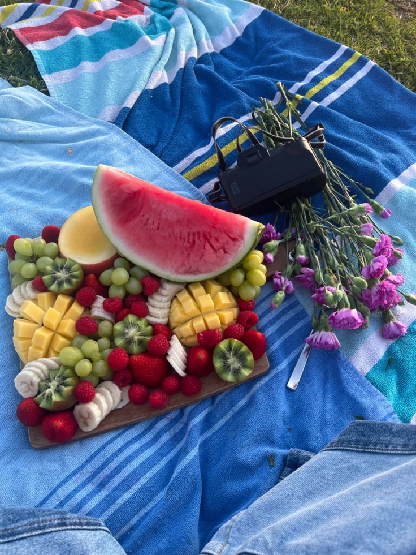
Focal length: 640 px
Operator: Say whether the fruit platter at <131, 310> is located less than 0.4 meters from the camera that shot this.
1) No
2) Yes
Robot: 1)
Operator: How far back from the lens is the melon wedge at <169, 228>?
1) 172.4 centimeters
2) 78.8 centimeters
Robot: 2)
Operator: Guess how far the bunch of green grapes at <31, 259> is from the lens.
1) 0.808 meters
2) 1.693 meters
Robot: 1)
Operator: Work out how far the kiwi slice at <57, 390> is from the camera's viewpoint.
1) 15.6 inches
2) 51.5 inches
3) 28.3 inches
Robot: 3)
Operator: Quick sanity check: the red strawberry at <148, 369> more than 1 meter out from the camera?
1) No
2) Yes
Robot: 1)
